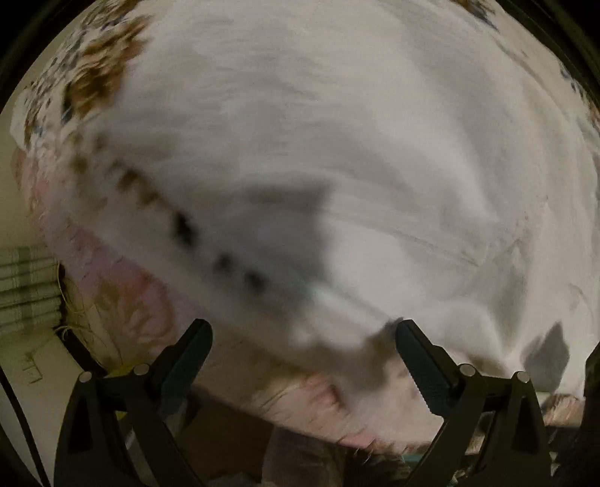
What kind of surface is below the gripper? It is a soft surface covered with patterned fabric, like a bed.
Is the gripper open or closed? It is open
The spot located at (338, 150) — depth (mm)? 98
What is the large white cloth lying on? The white cloth is lying on a fabric with a floral pattern.
